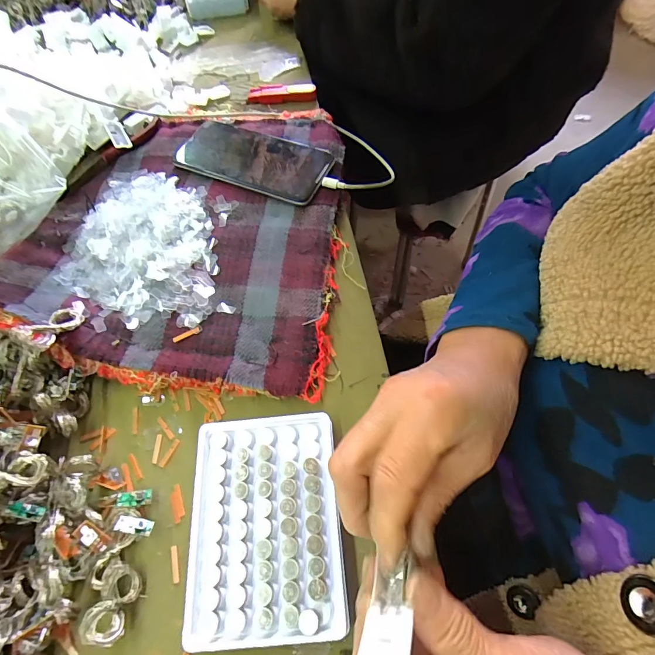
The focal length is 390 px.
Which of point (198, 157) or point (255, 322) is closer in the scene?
point (255, 322)

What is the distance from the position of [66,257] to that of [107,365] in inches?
4.97

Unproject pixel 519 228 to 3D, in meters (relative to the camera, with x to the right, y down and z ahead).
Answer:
(0.153, -0.079, 0.308)

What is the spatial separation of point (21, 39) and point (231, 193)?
388 mm

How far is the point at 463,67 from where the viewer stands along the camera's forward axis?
504 mm

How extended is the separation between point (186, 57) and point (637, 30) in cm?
225.2

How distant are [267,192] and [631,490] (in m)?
0.36

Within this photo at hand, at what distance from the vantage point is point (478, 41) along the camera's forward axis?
0.48 meters

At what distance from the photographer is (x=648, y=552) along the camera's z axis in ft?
0.65

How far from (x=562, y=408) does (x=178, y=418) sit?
26.9 cm

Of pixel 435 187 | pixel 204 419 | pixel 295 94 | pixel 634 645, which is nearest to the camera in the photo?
pixel 634 645

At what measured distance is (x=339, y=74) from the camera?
0.54m

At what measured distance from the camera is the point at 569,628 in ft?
0.71

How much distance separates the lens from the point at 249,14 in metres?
0.62

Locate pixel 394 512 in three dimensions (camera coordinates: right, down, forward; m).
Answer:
(0.029, 0.080, 0.166)

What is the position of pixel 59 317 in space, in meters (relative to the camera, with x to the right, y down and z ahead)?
(-0.211, -0.008, 0.303)

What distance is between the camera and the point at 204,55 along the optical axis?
0.57 meters

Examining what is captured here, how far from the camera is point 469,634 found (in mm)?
161

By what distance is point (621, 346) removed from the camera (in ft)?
0.65

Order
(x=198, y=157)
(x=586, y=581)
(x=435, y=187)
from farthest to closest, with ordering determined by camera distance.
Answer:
(x=435, y=187) > (x=198, y=157) > (x=586, y=581)

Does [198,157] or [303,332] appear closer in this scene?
[303,332]

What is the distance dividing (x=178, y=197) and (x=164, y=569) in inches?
12.65
